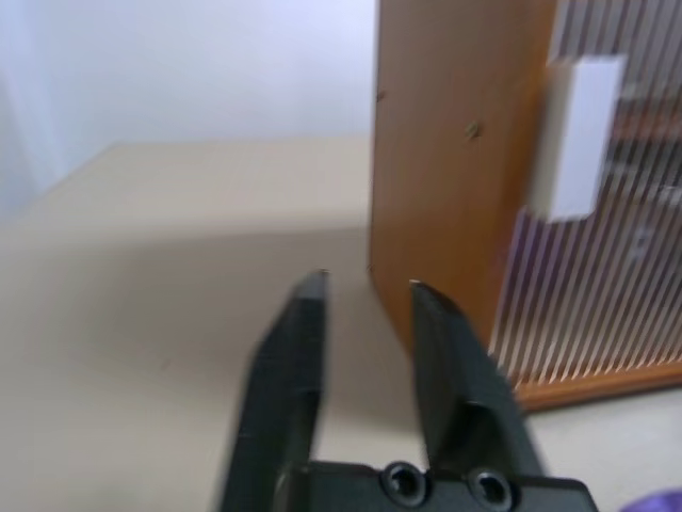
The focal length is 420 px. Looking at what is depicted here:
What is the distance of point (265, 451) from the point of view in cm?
6.3

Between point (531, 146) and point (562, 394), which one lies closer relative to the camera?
point (531, 146)

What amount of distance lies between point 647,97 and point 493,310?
0.093 metres

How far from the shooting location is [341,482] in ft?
0.190

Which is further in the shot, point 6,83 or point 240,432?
point 6,83

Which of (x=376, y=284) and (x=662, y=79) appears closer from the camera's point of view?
(x=662, y=79)

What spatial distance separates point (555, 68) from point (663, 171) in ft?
0.229

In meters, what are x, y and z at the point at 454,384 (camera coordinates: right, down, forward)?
(0.019, 0.022, 0.072)

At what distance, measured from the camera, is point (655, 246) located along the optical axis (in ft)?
0.582

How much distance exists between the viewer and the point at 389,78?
0.254 metres

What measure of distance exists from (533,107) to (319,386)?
4.48 inches

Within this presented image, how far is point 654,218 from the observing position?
0.556 feet

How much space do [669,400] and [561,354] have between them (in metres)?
0.080

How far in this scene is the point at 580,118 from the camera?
13.0 cm

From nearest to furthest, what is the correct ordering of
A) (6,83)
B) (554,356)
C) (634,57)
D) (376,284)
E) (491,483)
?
(491,483)
(634,57)
(554,356)
(376,284)
(6,83)

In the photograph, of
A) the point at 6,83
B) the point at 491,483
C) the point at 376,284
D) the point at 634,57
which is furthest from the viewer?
the point at 6,83

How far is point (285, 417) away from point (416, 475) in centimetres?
2.1

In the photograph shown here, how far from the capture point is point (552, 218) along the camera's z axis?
0.144 meters

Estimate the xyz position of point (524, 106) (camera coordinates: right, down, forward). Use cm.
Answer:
(5.9, -4.8, 13.3)

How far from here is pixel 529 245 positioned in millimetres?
161

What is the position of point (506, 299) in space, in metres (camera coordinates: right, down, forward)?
(0.068, 0.017, 0.172)

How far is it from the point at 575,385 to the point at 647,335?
0.139ft

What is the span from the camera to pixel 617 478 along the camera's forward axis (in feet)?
0.595
